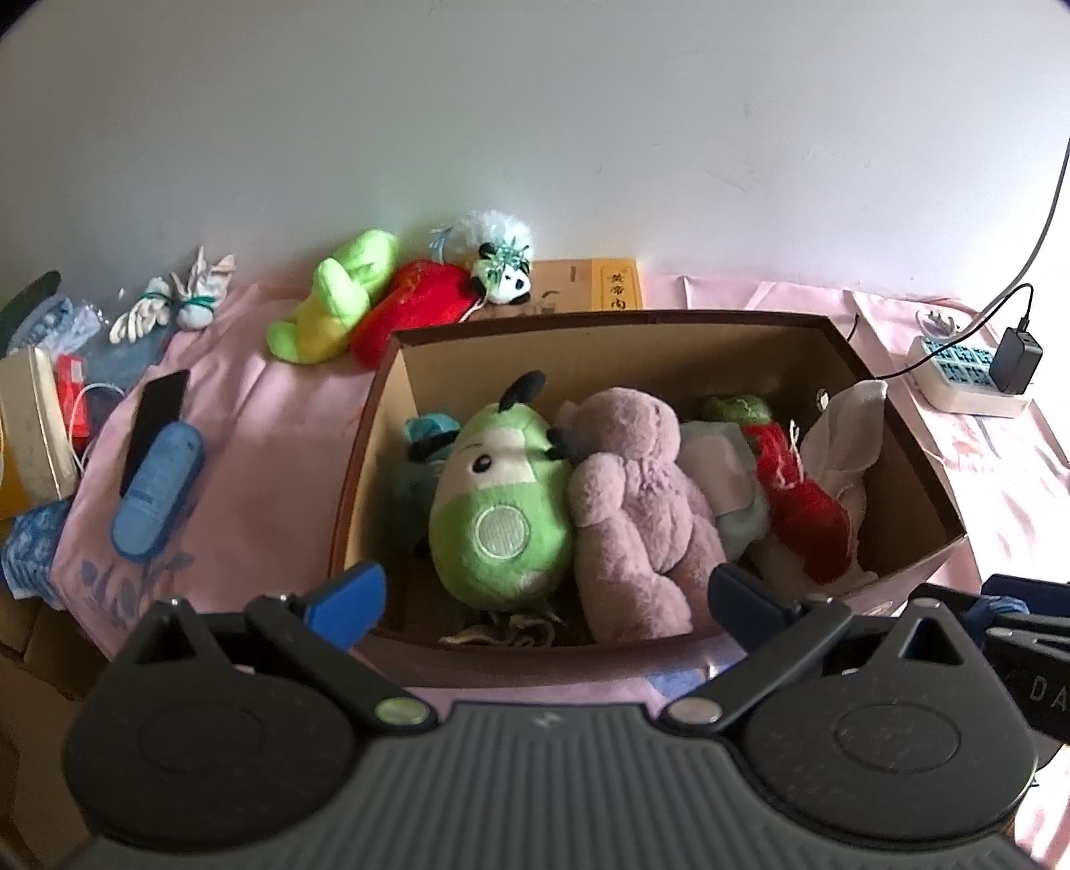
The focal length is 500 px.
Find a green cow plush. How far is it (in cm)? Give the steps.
Location: (499, 510)
Edges: (435, 494), (565, 490)
Span in pixels = √((565 − 435)² + (494 − 490)²) = 130 px
True span ≈ 6.1 cm
Distance from the camera = focal length × true span ÷ span in pixels = 500 × 6.1 ÷ 130 = 23.5 cm
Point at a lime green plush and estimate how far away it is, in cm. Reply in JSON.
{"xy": [335, 294], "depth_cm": 42.3}
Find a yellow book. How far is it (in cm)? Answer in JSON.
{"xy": [601, 284], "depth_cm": 52.6}
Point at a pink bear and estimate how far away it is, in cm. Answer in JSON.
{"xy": [634, 510], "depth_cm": 22.9}
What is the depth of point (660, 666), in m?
0.213
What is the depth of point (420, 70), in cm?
39.7
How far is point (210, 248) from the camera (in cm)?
54.1
